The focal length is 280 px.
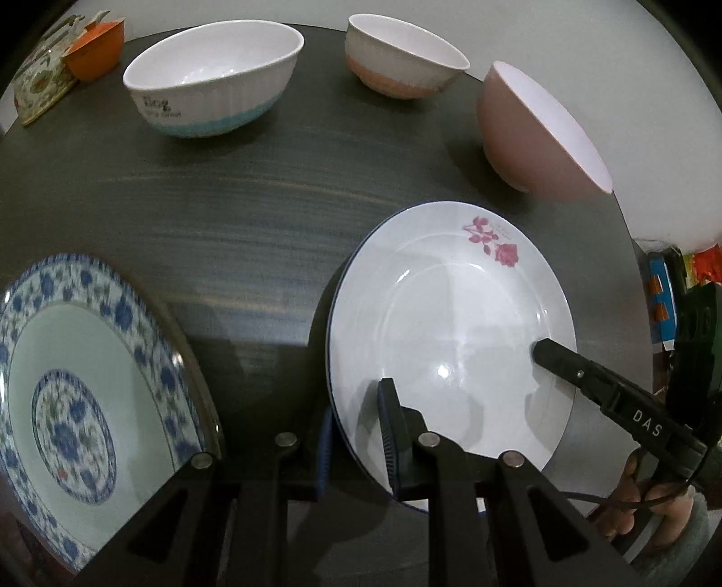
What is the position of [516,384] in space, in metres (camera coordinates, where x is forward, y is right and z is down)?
(0.146, 0.093, 0.044)

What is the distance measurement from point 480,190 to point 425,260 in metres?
0.081

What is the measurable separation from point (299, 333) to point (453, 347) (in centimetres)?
7.8

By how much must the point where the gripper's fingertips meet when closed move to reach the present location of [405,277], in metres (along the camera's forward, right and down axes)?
(0.004, 0.022, -0.051)

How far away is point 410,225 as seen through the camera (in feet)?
0.426

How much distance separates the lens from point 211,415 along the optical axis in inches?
3.35

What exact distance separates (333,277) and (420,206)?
0.055 m

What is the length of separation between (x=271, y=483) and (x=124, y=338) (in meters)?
0.086

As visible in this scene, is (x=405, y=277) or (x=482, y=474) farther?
(x=405, y=277)

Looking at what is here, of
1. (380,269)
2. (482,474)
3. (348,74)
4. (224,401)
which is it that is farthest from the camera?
(348,74)

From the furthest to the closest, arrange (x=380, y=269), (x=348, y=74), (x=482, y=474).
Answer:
(x=348, y=74) → (x=380, y=269) → (x=482, y=474)

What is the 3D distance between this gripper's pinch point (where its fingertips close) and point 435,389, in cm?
3.7

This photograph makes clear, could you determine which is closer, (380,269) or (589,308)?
(380,269)

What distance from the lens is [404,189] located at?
0.480ft

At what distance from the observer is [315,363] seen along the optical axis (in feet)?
0.381

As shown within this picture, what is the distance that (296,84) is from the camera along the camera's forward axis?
143mm

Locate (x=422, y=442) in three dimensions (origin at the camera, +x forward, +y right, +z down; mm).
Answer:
(74, 18, 38)

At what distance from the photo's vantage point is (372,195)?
14.0 centimetres

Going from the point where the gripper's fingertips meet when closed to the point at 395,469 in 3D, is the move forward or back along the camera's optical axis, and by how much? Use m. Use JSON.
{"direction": "back", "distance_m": 0.062}

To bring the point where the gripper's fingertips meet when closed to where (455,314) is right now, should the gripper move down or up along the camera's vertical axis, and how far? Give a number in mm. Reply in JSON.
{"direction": "up", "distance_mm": 33}

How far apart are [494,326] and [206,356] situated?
0.149 metres

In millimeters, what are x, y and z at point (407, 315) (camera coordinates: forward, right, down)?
(133, 22, 2)

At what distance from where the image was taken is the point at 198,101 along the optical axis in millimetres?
78

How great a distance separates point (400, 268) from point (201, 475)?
0.383 feet

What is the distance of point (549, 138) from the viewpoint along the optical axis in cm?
9.8

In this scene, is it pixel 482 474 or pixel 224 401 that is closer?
pixel 482 474

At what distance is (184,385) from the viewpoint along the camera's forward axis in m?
0.084
